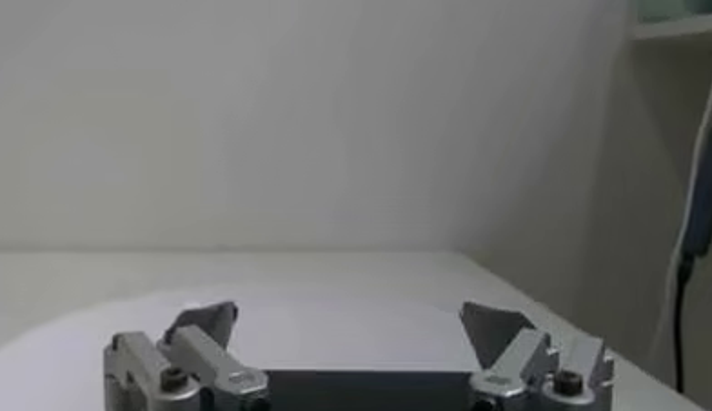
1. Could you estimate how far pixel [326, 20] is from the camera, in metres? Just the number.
0.656
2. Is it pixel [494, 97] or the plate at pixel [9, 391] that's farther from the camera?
pixel [494, 97]
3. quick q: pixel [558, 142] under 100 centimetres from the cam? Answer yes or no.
Yes
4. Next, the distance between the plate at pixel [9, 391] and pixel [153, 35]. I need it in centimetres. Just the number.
41.6
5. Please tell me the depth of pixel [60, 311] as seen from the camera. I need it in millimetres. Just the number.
469
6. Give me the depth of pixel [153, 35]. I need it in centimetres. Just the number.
61.0
